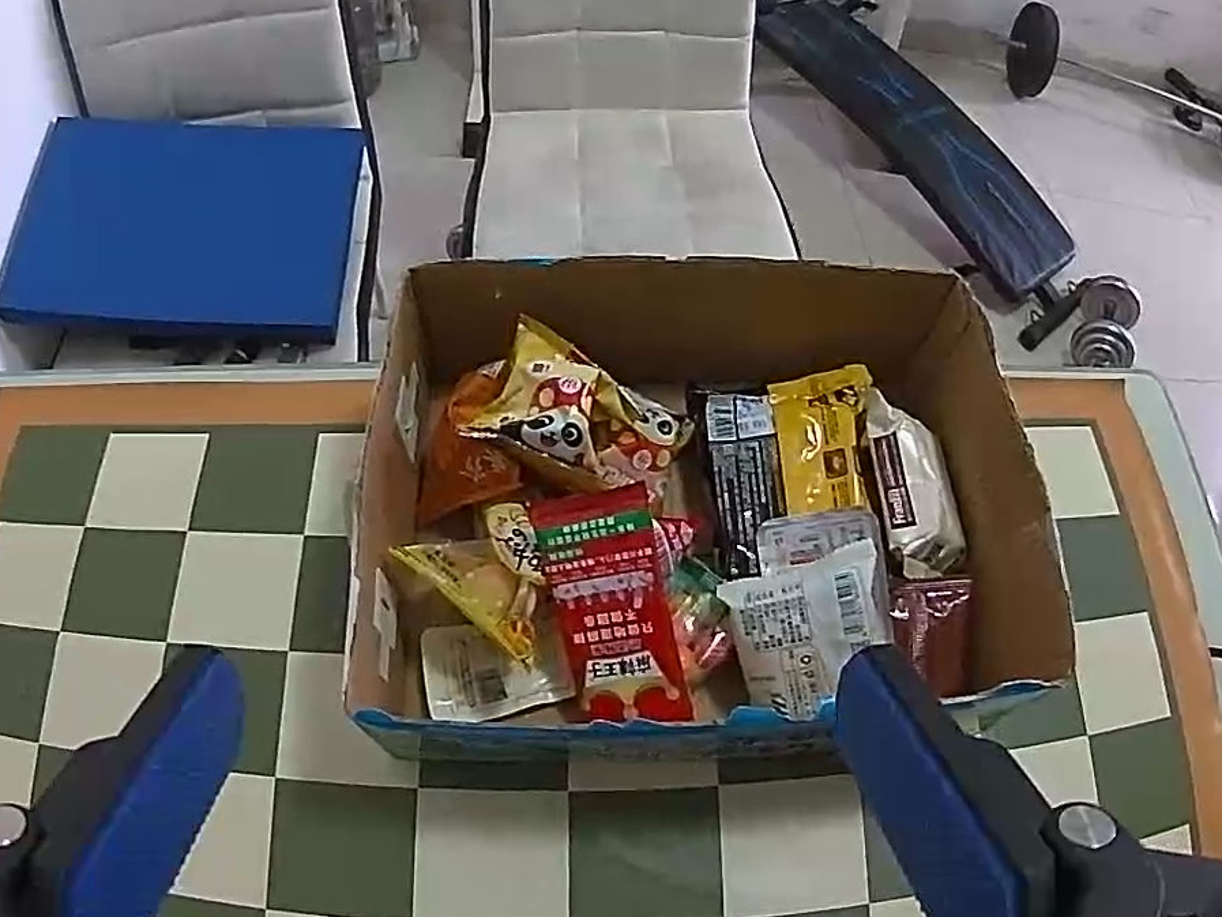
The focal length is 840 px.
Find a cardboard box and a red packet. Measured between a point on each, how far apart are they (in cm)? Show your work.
Cardboard box: pixel (715, 320), depth ≈ 46.9 cm
Red packet: pixel (601, 566), depth ≈ 38.1 cm
Gap in the image plane ≈ 14.3 cm
Depth gap = 46.9 - 38.1 = 8.8 cm
Total distance = sqrt(gap in the image plane^2 + depth gap^2) = sqrt(14.3^2 + 8.8^2) = 16.8 cm
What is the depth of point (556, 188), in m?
1.06
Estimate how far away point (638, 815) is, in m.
0.38
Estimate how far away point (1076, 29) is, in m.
1.88
